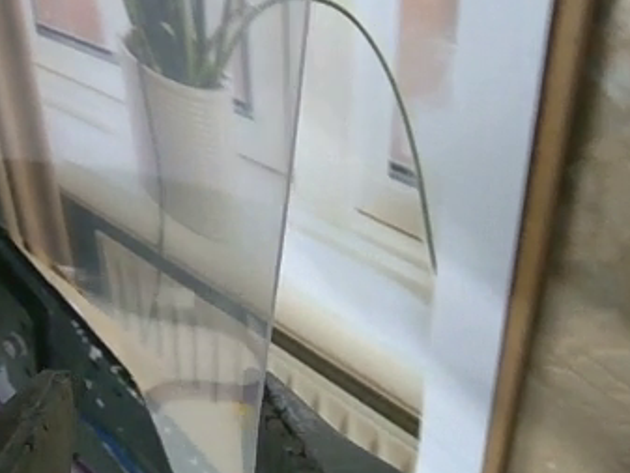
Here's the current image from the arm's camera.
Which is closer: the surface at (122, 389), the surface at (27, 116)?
the surface at (27, 116)
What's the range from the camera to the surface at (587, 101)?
approx. 13.7 cm
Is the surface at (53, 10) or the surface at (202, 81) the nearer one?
the surface at (202, 81)
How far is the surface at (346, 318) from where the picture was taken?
approx. 20.5 cm
